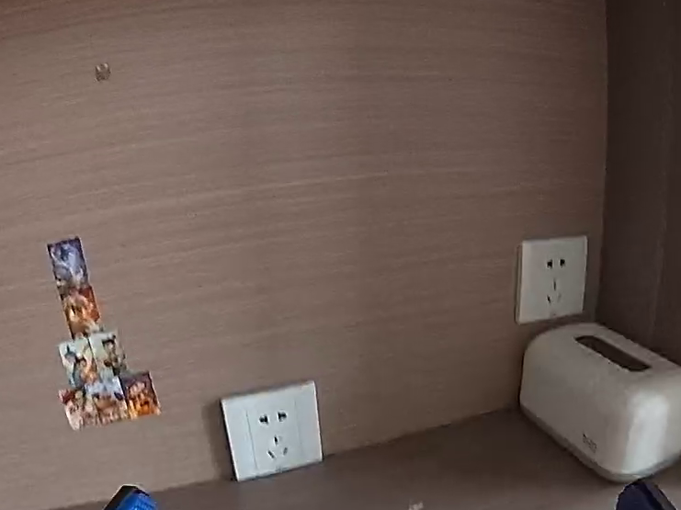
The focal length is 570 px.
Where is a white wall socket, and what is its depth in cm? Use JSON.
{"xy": [273, 427], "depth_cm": 49.6}
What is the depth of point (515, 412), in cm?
60.0
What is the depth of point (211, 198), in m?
0.42
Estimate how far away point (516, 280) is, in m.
0.55
